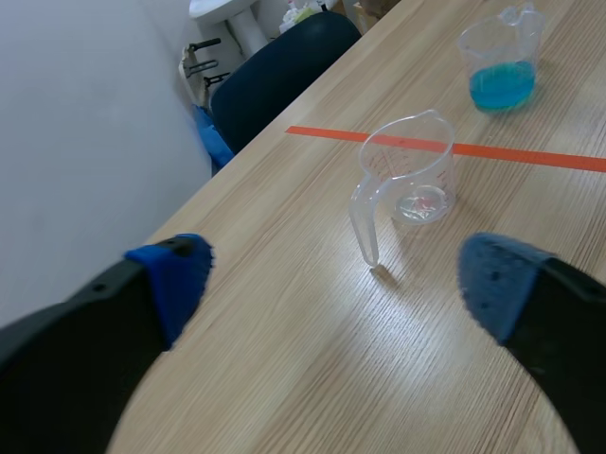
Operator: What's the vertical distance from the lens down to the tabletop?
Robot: The camera is at 30.7 cm.
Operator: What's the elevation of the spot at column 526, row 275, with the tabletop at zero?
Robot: It's 22.2 cm up.
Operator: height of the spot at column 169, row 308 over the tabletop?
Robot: It's 24.1 cm up.
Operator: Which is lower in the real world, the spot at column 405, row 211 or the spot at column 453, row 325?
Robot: The spot at column 453, row 325 is lower.
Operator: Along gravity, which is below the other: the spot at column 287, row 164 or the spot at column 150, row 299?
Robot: The spot at column 287, row 164 is lower.
